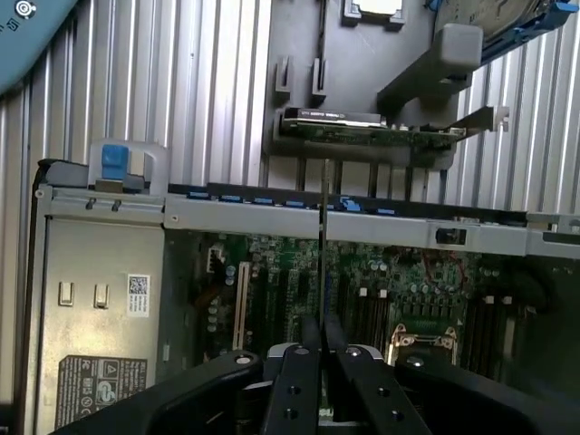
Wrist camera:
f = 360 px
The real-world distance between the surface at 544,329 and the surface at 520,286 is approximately 4.7 cm.
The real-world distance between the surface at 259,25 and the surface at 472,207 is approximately 29.5 cm.
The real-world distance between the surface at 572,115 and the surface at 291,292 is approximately 38.0 cm.
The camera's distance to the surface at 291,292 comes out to 36.7 cm.
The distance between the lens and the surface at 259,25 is 36.8 cm.
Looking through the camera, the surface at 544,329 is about 34.2 cm away.
